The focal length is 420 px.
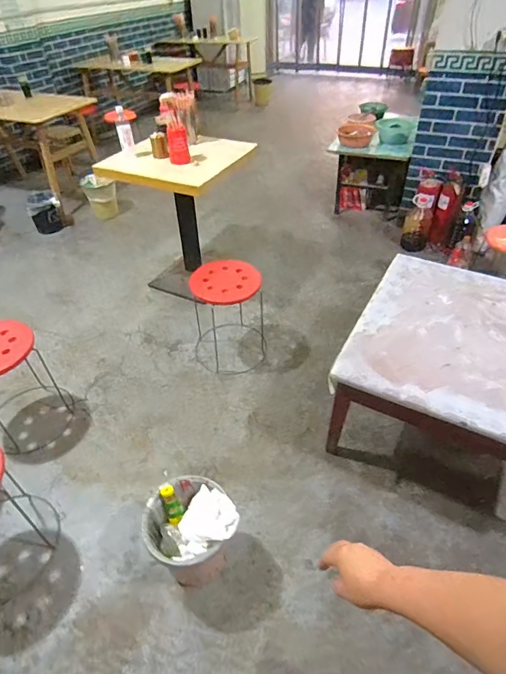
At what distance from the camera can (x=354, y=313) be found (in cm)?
213.5

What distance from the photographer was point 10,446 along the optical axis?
64.31 inches

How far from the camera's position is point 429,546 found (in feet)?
4.231

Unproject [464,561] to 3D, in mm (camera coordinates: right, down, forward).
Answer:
(641, 678, 1259)

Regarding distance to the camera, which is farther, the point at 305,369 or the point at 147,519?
the point at 305,369

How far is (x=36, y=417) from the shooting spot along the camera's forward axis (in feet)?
5.879

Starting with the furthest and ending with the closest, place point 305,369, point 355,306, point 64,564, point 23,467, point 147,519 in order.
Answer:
point 355,306, point 305,369, point 23,467, point 64,564, point 147,519

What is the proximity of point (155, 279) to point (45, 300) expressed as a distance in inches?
25.85

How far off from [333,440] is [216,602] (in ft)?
2.167

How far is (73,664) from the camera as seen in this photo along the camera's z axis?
1.126 metres

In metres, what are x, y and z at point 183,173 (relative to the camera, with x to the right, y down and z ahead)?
(-0.322, -0.756, 1.929)

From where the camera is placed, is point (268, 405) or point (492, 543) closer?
point (492, 543)

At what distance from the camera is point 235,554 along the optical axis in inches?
49.71

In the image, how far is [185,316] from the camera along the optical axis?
2.342 metres

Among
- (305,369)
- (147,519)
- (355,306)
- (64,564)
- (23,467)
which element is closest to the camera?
(147,519)

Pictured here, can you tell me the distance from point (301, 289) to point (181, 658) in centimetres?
182.9

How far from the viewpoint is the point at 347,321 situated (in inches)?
83.40

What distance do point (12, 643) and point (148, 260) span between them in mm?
2018

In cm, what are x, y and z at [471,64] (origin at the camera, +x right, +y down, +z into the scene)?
(117.7, -146.5, 223.9)

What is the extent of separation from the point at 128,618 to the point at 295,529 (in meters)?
0.569

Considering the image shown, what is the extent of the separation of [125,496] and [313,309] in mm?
1275

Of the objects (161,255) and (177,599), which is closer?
(177,599)

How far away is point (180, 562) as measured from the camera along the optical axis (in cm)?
114.6
